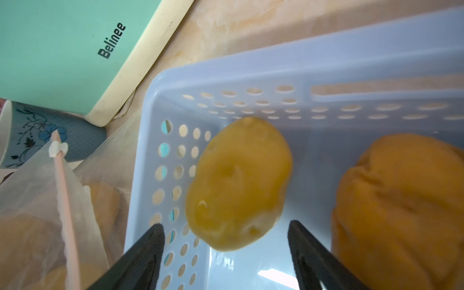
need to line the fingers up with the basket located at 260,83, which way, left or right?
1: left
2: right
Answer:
2
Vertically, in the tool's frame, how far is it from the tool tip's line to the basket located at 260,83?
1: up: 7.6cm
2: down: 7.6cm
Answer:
1
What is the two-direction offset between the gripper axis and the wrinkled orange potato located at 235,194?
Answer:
Right: 0.5cm, up: 2.0cm
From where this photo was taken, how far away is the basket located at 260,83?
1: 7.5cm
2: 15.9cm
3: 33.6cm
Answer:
1
